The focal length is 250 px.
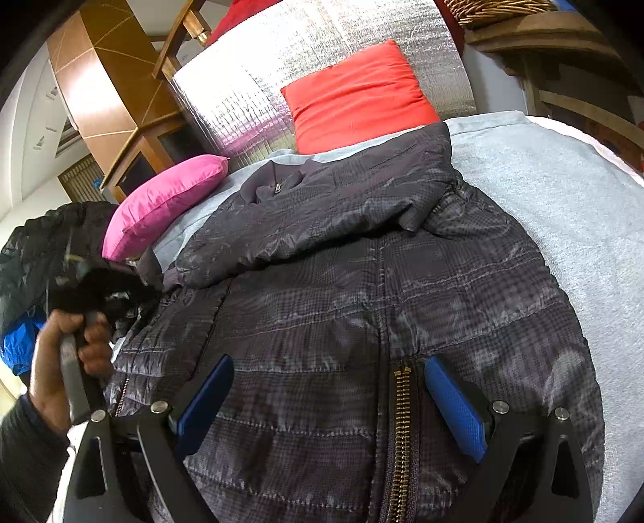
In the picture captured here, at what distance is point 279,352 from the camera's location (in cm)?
16.6

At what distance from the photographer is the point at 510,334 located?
100mm

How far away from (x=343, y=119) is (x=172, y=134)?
69.9 cm

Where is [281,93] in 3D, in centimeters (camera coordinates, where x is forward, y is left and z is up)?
(70.1, 15.8, 67.9)

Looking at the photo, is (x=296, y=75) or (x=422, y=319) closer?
(x=422, y=319)

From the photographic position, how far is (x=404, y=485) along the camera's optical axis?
0.074 metres

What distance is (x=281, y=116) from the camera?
775 mm

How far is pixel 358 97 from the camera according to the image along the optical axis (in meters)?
0.594

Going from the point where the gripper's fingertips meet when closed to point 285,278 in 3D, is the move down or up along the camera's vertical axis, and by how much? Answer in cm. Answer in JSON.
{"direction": "up", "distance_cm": 3.9}

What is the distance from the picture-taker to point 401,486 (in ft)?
0.243

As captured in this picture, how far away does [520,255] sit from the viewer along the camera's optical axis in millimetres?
126

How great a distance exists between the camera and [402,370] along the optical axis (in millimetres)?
118

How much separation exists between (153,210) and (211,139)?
566 millimetres

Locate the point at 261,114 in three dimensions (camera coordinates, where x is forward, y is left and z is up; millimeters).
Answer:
(772, 243, 633)

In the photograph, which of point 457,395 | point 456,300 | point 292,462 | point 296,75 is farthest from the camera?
point 296,75

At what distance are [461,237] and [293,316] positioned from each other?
0.140 metres

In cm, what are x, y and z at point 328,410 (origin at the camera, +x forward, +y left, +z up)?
(12.0, -0.2, -6.9)

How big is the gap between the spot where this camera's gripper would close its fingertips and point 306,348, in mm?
34

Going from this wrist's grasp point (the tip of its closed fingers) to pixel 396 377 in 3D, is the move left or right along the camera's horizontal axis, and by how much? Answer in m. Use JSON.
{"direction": "right", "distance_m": 0.035}

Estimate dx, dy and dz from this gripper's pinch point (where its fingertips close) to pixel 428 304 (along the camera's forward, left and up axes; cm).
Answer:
(1.0, -6.0, 2.2)

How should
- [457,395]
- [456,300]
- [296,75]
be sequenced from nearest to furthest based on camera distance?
[457,395] → [456,300] → [296,75]

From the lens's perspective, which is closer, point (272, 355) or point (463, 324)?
point (463, 324)

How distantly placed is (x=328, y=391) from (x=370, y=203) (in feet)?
0.482

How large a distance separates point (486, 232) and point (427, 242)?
0.048 metres

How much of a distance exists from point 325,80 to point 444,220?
30.02 inches

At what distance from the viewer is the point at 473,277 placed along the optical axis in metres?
0.135

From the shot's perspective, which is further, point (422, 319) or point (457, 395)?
point (422, 319)
